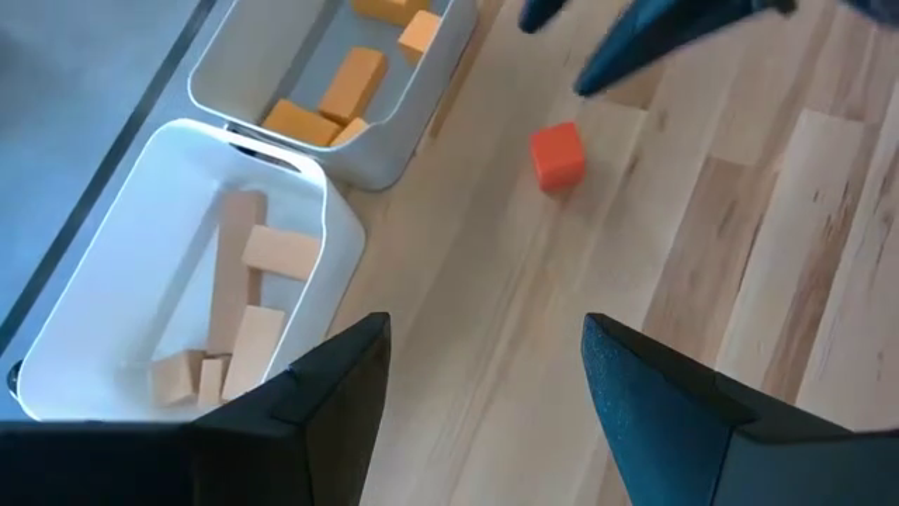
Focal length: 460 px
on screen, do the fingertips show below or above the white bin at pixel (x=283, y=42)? below
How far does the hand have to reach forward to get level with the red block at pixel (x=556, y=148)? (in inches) 7.8 in
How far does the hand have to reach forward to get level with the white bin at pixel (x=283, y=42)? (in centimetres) 29.6 cm
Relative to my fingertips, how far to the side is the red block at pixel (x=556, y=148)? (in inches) 2.2 in to the right
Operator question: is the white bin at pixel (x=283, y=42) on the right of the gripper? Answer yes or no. no
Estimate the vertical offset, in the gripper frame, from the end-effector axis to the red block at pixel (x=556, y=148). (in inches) 0.9 in up
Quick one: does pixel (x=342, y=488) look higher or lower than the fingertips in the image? lower
